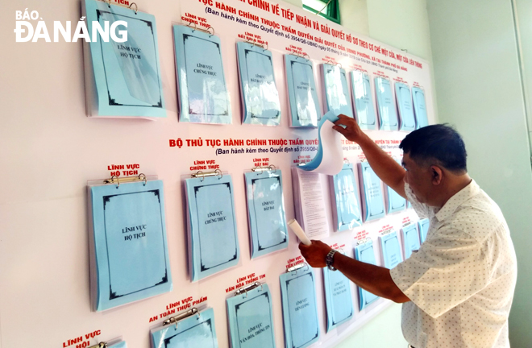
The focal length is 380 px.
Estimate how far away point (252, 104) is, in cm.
126.0
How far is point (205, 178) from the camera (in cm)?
112.3
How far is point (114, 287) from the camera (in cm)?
91.7
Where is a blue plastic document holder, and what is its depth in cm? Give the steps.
Position in the image: (128, 243)
Edges: (126, 303), (130, 184)
Apparent size = √((130 - 126)² + (303 - 184)²) = 119 px
Physical size ≈ 29.5 cm
Depth = focal length × physical size / apparent size = 380 × 29.5 / 119 = 94.2 cm
